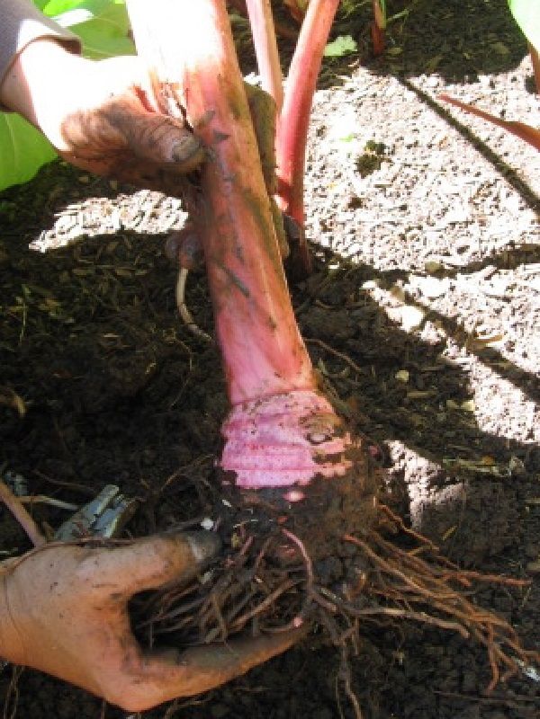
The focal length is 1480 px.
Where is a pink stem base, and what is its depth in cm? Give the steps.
Pixel: (284, 441)
Endpoints: (224, 447), (349, 437)
Size in the image = √((349 - 224)² + (447 - 437)²) = 125 px
Physical size ≈ 7.0 cm
Depth = focal length × physical size / size in the image = 1480 × 7.0 / 125 = 82.9 cm
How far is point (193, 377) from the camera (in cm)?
100.3
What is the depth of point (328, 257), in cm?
111.1
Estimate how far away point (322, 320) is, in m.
1.033
